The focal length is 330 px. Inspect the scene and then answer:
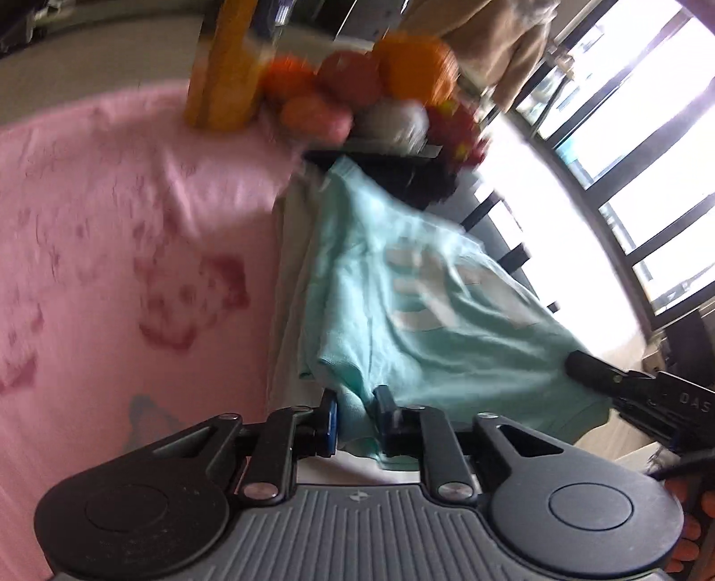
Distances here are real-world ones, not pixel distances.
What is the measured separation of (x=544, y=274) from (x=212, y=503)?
1.523 meters

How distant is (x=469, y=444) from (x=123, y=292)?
0.841 ft

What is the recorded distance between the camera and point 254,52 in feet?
0.782

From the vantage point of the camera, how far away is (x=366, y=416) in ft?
0.450

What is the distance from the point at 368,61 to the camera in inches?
12.33

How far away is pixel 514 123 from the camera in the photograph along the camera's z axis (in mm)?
2134

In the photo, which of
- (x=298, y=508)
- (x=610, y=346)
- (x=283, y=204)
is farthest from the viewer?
(x=610, y=346)

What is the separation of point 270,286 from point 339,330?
5.23 inches

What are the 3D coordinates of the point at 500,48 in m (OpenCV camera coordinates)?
(0.618, -1.188, 1.012)

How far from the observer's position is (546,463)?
6.4 centimetres

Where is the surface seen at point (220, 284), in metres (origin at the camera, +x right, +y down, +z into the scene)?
(-0.114, -0.026, 0.253)

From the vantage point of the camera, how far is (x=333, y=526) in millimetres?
52

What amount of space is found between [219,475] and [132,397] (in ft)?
0.561

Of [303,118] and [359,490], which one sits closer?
[359,490]

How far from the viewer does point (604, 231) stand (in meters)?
1.855

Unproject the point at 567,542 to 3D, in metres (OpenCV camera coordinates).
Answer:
(0.037, 0.041, 0.040)

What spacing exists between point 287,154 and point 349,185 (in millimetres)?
144

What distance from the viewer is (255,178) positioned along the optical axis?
31.5 cm

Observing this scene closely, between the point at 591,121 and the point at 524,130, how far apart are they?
57.9 cm

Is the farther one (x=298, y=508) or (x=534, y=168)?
(x=534, y=168)

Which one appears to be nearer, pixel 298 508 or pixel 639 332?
pixel 298 508

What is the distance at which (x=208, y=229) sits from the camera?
0.268 meters

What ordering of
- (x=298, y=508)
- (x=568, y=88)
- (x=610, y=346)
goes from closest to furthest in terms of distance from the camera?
(x=298, y=508) → (x=610, y=346) → (x=568, y=88)
